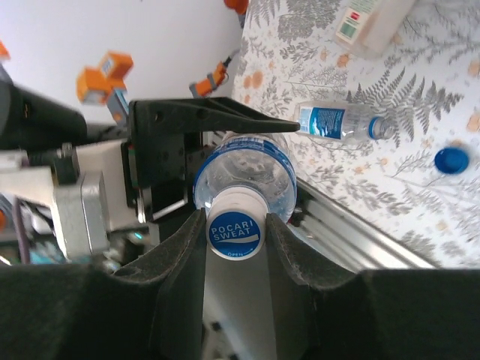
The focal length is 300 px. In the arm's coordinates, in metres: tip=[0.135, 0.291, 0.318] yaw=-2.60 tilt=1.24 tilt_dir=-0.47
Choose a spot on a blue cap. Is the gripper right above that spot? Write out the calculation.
Blue cap: pixel (452, 160)
Going straight down, the gripper lands at: (238, 216)
Gap right in the picture ≈ -0.019 m, after correcting for the viewing angle (in raw pixels, the point is right of the landing spot)
Gap up in the picture ≈ 0.050 m
Picture right, in the arm's axes = (cos(yaw), sin(yaw)) = (cos(-2.60), sin(-2.60)) = (-0.857, -0.516)
Picture up, in the arm's axes = (-sin(yaw), cos(yaw)) = (0.516, -0.857)
Move = gap right × picture right + gap up × picture up = -0.019 × (-0.857, -0.516) + 0.050 × (0.516, -0.857) = (0.042, -0.033) m
New position = tip + move = (0.135, 0.291) + (0.042, -0.033) = (0.177, 0.258) m
Distance to move = √(0.042² + (-0.033)²) = 0.053 m
Lined up (within 0.02 m)? 0.053 ≥ 0.02, so no
